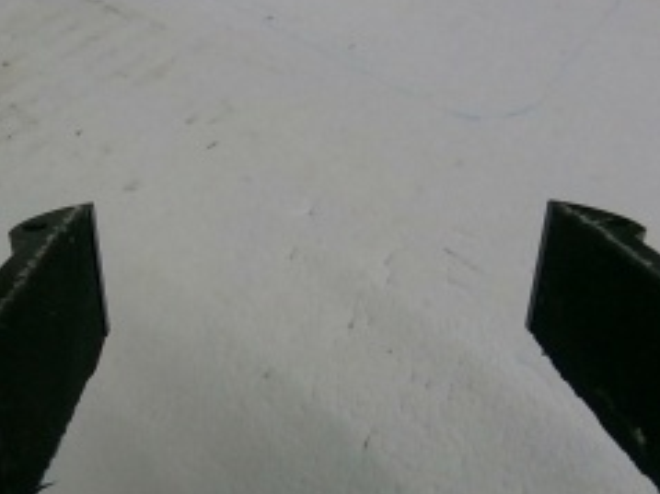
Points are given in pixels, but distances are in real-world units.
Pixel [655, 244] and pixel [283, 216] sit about 121 mm from each other.
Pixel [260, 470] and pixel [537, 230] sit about 119 mm from each other.
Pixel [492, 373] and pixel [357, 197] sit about 69 mm from each other.
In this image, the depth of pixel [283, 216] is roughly 183 mm.
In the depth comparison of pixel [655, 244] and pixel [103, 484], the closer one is pixel [103, 484].
